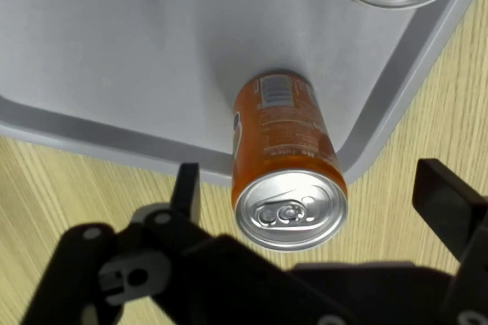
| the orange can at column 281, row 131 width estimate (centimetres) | 5.3 |
